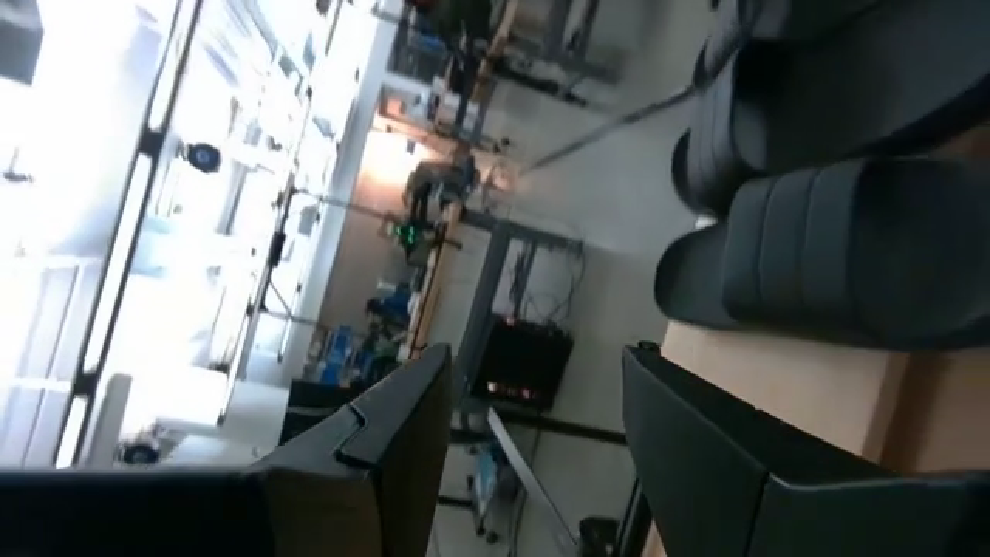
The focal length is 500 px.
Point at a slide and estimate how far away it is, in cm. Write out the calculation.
Location: (843, 257)
Endpoints: (822, 169), (822, 339)
Span in pixels = 339 − 169 = 170 px
Real span ≈ 8.8 cm
Depth = focal length × real span / span in pixels = 500 × 8.8 / 170 = 25.9 cm
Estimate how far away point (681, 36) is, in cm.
266.5
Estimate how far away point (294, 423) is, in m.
2.997
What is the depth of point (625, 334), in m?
2.430
